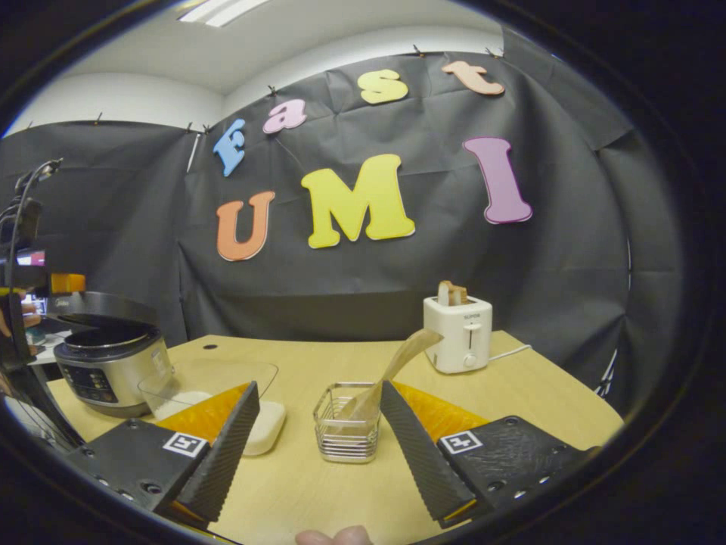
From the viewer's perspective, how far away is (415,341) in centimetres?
24.7

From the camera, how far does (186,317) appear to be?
1.02 meters

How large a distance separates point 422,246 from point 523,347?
1.450 ft

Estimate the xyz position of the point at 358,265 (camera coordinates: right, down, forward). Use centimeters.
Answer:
(-1.1, -2.7, 77.5)

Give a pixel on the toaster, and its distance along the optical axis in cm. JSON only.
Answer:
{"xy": [458, 333], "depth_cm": 47.6}

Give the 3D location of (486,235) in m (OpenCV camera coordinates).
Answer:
(0.367, -0.130, 0.663)

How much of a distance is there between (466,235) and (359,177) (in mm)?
386

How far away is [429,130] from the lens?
673 millimetres

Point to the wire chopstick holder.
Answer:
(348, 433)

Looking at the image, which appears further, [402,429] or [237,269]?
[237,269]

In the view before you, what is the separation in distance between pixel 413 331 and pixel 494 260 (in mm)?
353

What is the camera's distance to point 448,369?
479 millimetres

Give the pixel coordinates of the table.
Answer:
(302,484)

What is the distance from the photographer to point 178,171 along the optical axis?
953 mm

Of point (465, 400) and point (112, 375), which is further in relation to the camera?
point (465, 400)

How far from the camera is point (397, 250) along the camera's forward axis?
73.8cm

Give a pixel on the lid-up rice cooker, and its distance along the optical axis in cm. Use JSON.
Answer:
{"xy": [110, 362], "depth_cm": 20.0}

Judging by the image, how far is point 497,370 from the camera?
18.35 inches

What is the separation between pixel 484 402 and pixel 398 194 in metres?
0.65

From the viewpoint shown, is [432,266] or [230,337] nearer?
[432,266]

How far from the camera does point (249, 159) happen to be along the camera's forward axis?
914mm
